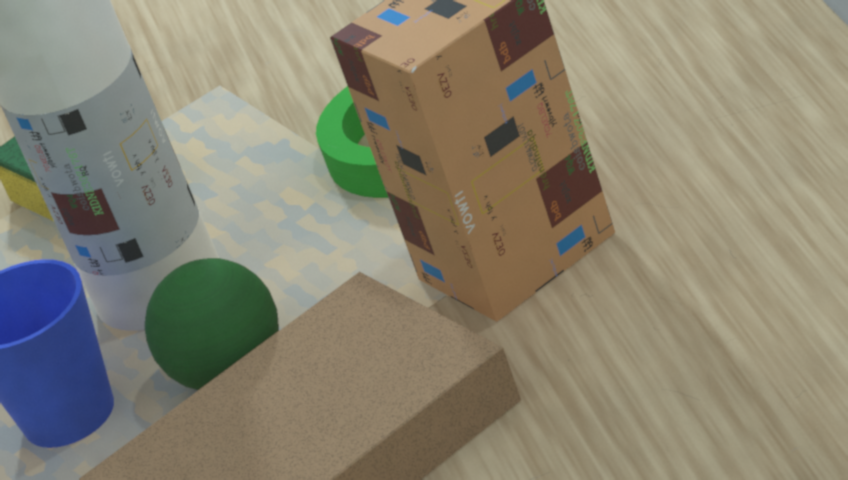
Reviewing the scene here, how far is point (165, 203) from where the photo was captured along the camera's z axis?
139.6 cm

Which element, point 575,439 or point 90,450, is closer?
point 575,439

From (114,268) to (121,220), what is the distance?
0.033 meters

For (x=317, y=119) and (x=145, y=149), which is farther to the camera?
(x=317, y=119)

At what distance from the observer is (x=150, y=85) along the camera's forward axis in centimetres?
164.7

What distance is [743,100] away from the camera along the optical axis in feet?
4.719

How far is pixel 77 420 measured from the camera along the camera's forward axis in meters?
1.354

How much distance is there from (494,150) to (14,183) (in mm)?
382

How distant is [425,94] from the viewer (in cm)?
126.0

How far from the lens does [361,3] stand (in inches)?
65.05

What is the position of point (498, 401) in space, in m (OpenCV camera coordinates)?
(0.037, 0.080, 1.272)

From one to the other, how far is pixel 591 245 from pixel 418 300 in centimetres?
9.8

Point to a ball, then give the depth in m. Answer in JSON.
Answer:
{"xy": [207, 319], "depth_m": 1.315}

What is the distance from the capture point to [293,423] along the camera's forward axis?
1261 mm

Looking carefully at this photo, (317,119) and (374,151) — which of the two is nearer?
(374,151)

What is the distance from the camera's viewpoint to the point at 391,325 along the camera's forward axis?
130.2cm

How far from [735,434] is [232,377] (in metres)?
0.263

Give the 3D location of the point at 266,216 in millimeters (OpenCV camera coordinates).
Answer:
(-92, -14, 1484)
